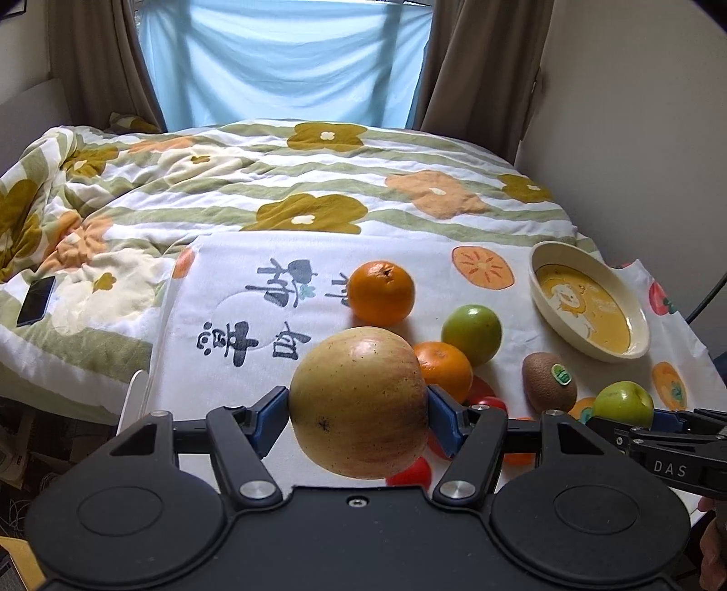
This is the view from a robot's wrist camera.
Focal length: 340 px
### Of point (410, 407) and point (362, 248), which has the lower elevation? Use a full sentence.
Of point (410, 407) and point (362, 248), point (362, 248) is lower.

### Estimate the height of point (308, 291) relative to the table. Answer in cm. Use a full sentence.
Relative to the table, the height of point (308, 291) is 0.0 centimetres.

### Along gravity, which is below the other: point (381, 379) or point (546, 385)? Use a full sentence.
The one that's lower is point (546, 385).

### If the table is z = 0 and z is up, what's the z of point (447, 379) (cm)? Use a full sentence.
Point (447, 379) is 4.0 centimetres above the table.

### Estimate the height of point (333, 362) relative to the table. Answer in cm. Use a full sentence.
Relative to the table, the height of point (333, 362) is 12.9 centimetres.

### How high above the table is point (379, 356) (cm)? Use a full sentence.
Relative to the table, the height of point (379, 356) is 13.3 centimetres.

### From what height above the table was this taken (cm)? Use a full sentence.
The lens's height over the table is 23.4 centimetres.

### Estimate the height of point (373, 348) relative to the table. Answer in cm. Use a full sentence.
Measured up from the table, point (373, 348) is at 13.3 centimetres.

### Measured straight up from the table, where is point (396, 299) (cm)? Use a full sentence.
Point (396, 299) is 3.5 centimetres above the table.

